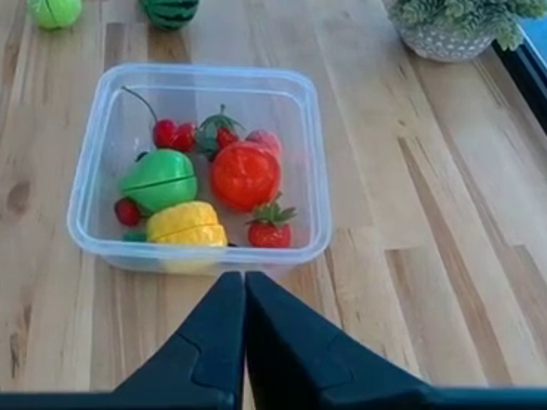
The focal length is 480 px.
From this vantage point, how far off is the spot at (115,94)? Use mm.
approximately 364 mm
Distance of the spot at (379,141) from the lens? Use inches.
approximately 18 in
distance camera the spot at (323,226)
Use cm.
approximately 33 cm
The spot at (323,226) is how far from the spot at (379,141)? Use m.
approximately 0.16 m
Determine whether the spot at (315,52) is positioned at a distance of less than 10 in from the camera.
no
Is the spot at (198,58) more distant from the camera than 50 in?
no
